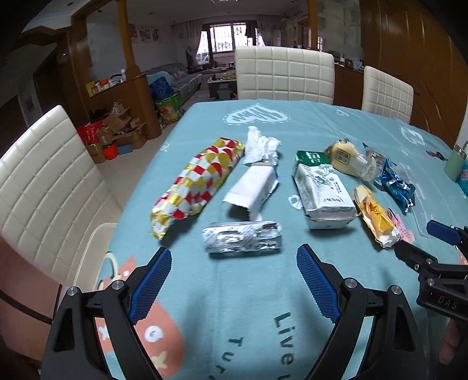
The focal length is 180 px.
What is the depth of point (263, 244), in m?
0.166
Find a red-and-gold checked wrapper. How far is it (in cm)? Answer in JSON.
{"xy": [207, 170], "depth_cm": 22.1}
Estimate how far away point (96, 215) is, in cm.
47.7
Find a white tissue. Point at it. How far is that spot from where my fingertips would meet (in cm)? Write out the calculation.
Where the fingertips would meet: at (234, 245), depth ≈ 13.1 cm
White tissue: at (260, 148), depth ≈ 26.9 cm
Ahead = object depth - fingertip depth = 26.9 - 13.1 = 13.8 cm
Right of the fingertips ≈ 4.1 cm
Down from the fingertips ≈ -11.3 cm
Distance = √(ahead² + right² + down²) = √(13.8² + 4.1² + (-11.3)²) = 18.3 cm
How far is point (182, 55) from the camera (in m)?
4.093
